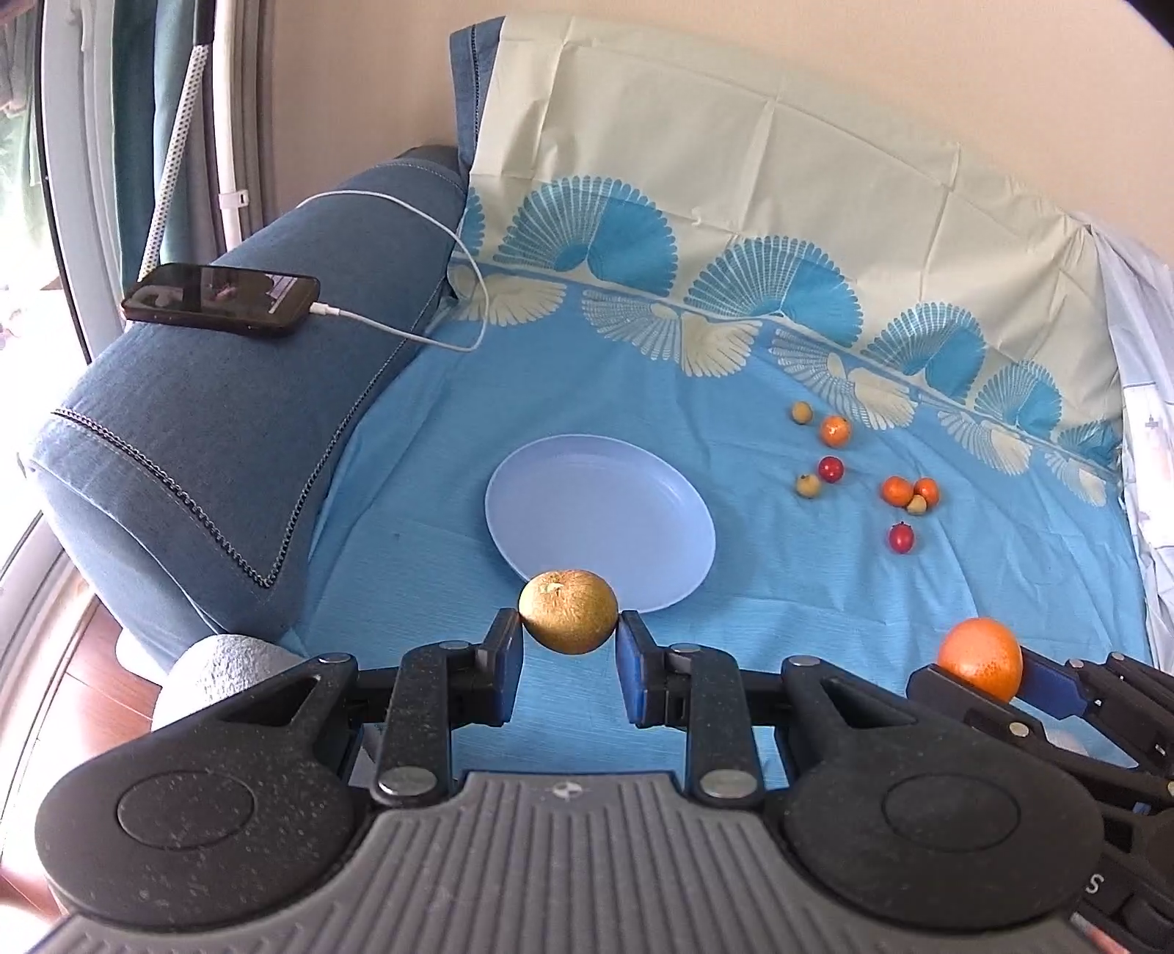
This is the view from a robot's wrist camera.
estimated depth of the round yellow-brown fruit at pixel (567, 611) (cm): 14
estimated width of the round yellow-brown fruit at pixel (567, 611) (cm): 3
depth to the blue patterned cloth at pixel (734, 602) (cm): 44
the empty pale blue plate at pixel (599, 525) range from camera (cm): 47
measured depth of the dark phone at pixel (221, 298) (cm): 33
